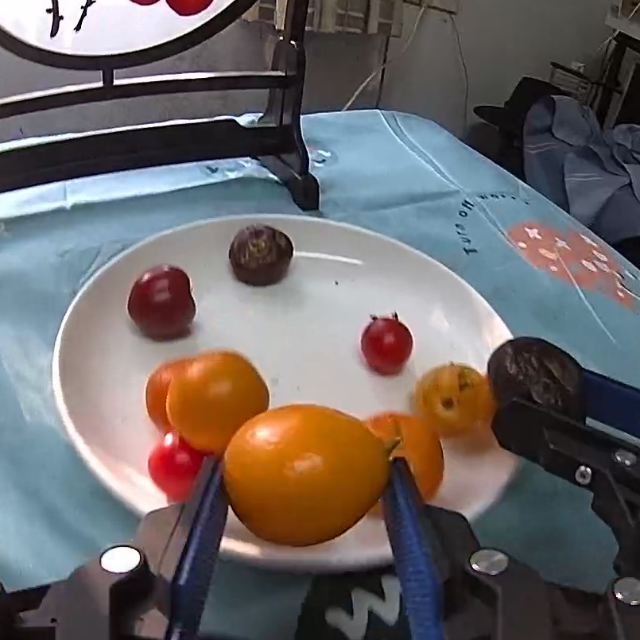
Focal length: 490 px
**Question:** If the image were rotated 180 degrees, which side would the orange fruit @ x=216, y=389 be on, right or left?
**Answer:** Right.

**Question:** Does nudging the red tomato @ x=384, y=343 on its right side, as the camera sees it, move it closer or farther, relative to the orange fruit @ x=216, y=389?
**Answer:** Closer.

